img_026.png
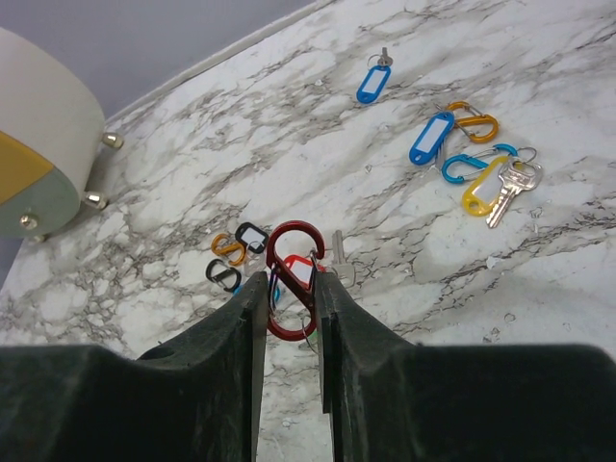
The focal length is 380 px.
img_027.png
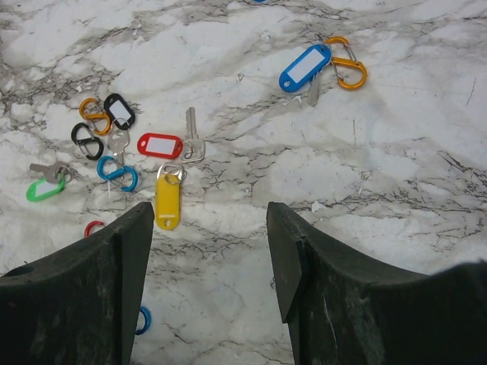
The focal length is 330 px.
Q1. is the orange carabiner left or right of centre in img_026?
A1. right

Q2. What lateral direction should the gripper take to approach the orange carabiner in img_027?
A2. left

